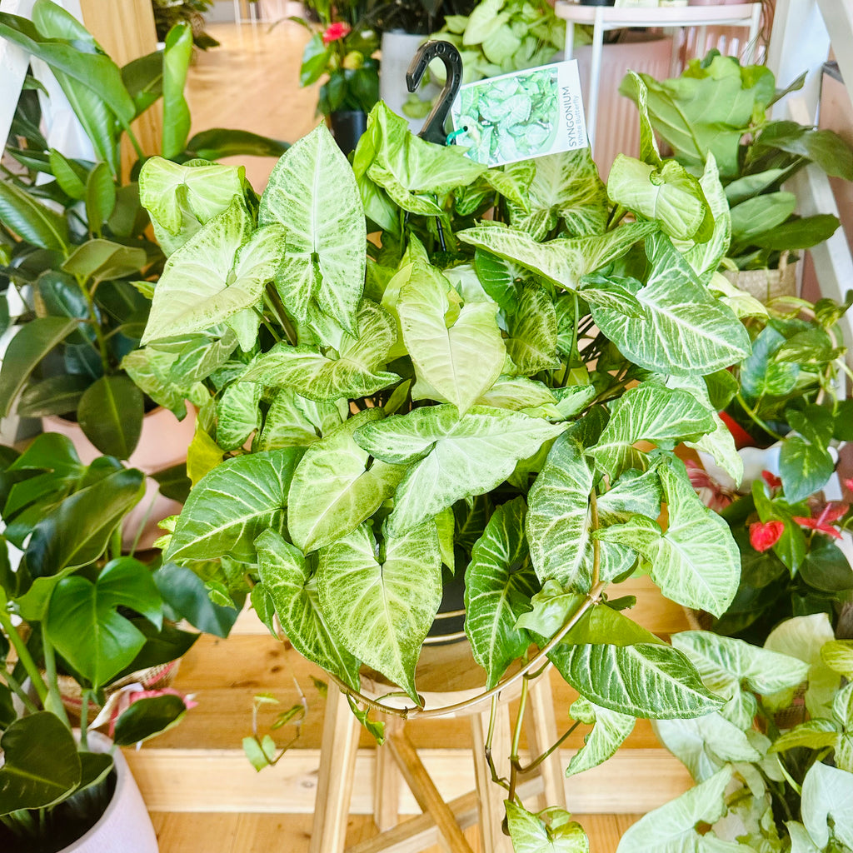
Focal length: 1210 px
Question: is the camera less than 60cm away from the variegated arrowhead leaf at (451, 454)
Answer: No.

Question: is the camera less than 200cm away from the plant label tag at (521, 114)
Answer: Yes.

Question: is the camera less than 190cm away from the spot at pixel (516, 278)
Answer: Yes.

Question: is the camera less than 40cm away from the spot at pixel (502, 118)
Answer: No.

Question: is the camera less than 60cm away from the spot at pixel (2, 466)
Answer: No.

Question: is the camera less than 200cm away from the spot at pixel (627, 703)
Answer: Yes.

